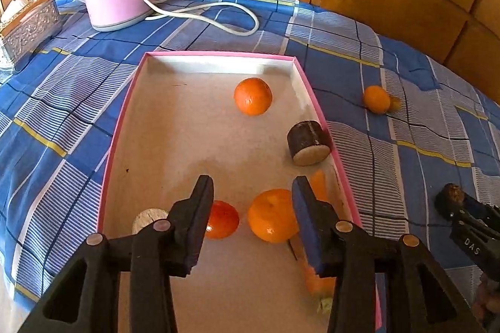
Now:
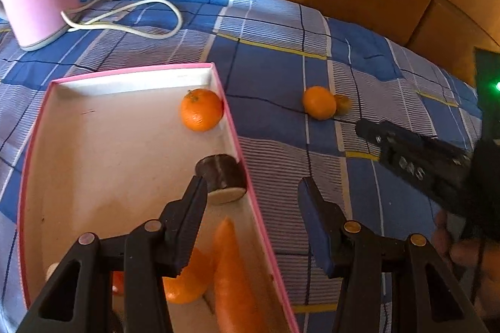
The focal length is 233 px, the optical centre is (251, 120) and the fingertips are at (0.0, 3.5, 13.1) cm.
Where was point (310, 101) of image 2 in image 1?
[371, 97]
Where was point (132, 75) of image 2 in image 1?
[228, 58]
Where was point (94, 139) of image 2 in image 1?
[186, 108]
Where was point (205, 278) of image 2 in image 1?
[293, 225]
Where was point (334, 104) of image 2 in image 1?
[389, 102]
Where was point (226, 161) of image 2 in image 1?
[316, 127]
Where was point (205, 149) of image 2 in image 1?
[295, 120]
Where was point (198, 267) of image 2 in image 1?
[289, 214]
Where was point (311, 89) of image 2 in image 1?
[371, 88]
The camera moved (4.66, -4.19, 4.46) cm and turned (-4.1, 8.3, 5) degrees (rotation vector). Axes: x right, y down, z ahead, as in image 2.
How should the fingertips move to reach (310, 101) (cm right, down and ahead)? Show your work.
Match in image 1: (371, 97)
Lens distortion: too large to triangulate
Depth ≈ 24.5 cm
Right of the camera ≈ 6.4 cm
Down from the camera ≈ -2.0 cm
Offset = (right, down, depth) − fingertips = (6.4, -2.0, 24.5) − (0.0, 3.5, 13.1) = (6.4, -5.5, 11.4) cm
If I closed now, would that point be between the fingertips? no
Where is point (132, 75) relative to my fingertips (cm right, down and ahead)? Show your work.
Match in image 1: (228, 58)
Lens distortion: too large to triangulate
Depth ≈ 21.0 cm
Right of the camera ≈ -12.0 cm
Down from the camera ≈ -4.6 cm
Offset = (right, down, depth) − fingertips = (-12.0, -4.6, 21.0) − (0.0, 3.5, 13.1) = (-12.0, -8.1, 7.9) cm
If I closed now, would that point be between the fingertips? no
